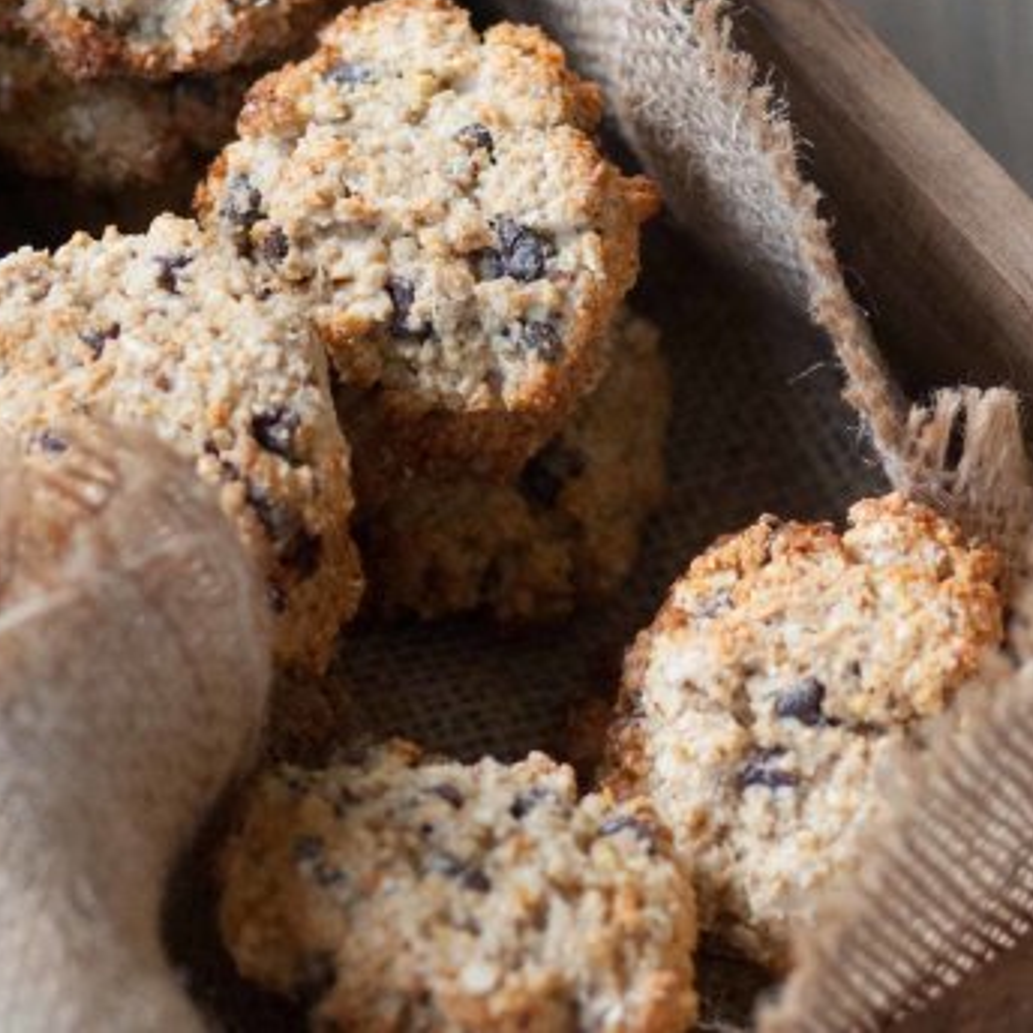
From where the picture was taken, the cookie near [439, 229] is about twenty-two inches away.
